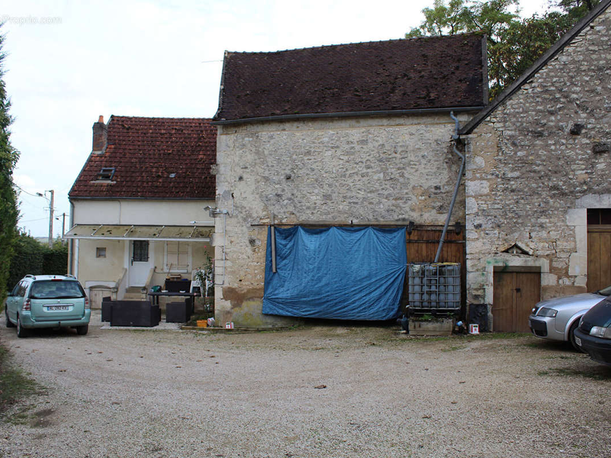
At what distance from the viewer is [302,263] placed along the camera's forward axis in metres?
16.0

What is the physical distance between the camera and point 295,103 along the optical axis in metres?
16.5

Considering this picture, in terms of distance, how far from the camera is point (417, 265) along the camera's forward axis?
1396cm

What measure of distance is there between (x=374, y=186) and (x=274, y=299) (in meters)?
4.29

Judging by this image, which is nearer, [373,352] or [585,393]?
[585,393]

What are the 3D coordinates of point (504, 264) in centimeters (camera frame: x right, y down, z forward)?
(479, 85, 1361)

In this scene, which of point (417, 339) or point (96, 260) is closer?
point (417, 339)

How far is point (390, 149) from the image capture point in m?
15.6

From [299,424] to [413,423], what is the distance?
4.15ft

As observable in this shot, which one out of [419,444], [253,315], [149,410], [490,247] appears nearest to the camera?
[419,444]

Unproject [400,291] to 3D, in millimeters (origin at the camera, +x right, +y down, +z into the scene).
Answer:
(2547, 1680, 15134)

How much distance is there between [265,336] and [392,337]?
3.34 metres

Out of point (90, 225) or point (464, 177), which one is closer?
point (464, 177)

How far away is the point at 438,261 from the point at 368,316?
239cm

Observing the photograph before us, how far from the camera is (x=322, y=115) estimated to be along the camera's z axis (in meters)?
15.8

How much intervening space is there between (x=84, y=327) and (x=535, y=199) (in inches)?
469

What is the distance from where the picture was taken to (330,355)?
11.3m

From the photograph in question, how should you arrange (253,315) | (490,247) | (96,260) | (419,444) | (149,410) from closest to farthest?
(419,444)
(149,410)
(490,247)
(253,315)
(96,260)

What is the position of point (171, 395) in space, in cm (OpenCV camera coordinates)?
(-187, 232, 787)

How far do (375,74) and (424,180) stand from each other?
3.84 metres

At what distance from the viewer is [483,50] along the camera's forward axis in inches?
640

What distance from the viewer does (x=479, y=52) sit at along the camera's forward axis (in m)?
16.4

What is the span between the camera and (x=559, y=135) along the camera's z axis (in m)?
13.4
